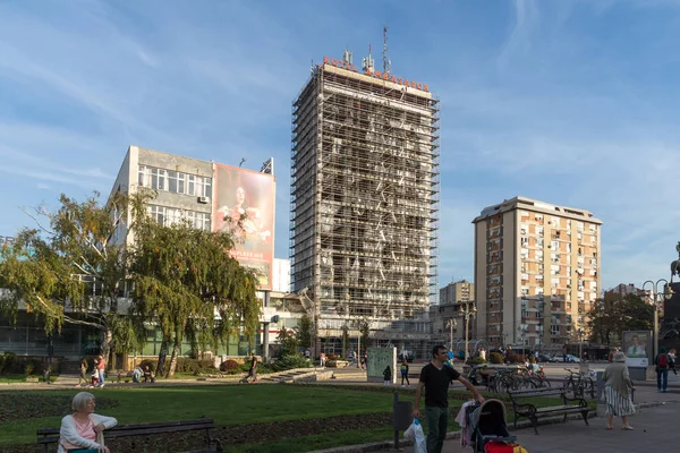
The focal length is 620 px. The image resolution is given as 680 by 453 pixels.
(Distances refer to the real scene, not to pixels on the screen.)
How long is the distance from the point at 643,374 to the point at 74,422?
30993mm

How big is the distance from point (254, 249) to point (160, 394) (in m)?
36.8

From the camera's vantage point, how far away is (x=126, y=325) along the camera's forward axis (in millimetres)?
37281

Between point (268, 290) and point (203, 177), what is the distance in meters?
12.9

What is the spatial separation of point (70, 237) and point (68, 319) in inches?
213

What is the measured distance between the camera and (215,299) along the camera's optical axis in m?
40.1

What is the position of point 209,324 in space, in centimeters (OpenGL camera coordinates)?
(-812, -608, -3853)

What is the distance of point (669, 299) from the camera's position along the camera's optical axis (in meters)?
45.2

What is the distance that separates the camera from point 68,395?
22312 mm

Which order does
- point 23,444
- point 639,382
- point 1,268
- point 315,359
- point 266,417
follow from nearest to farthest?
1. point 23,444
2. point 266,417
3. point 639,382
4. point 1,268
5. point 315,359

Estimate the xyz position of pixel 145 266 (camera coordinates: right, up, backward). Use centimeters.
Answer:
(-1177, -244, -3759)

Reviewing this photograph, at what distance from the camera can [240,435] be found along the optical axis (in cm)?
1197

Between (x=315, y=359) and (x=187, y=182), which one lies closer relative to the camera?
(x=187, y=182)

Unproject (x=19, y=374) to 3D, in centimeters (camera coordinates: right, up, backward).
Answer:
(-2111, -975, -4094)

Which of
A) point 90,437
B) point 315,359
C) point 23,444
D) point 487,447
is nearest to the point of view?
point 90,437

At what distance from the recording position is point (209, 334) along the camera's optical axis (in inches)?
1512

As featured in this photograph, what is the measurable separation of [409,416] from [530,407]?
11.7 ft

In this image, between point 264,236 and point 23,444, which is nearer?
point 23,444

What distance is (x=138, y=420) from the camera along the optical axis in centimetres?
1480

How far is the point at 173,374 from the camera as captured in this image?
3928cm

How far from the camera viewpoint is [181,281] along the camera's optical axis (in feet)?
126

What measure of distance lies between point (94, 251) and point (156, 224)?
16.5 ft
